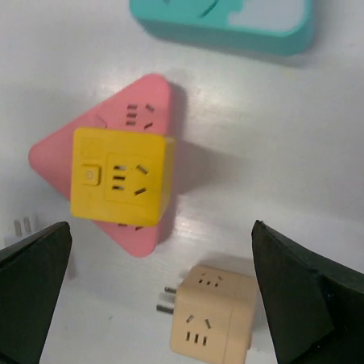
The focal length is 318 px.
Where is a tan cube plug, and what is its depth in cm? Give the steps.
Location: (213, 318)
Endpoints: (203, 361), (224, 270)
Span in the image = √((224 − 203)² + (361 − 270)²) = 93 px
Actual span ≈ 7.2 cm
Distance = focal length × actual span ÷ span in the image = 318 × 7.2 ÷ 93 = 24.6 cm
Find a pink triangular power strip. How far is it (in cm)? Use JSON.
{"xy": [141, 105], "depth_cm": 24.9}
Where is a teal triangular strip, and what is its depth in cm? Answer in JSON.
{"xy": [229, 19], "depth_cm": 21.0}
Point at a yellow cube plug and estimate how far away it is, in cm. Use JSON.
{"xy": [120, 178], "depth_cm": 20.1}
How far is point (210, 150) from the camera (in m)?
0.270
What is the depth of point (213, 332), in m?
0.230
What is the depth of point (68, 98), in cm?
30.6
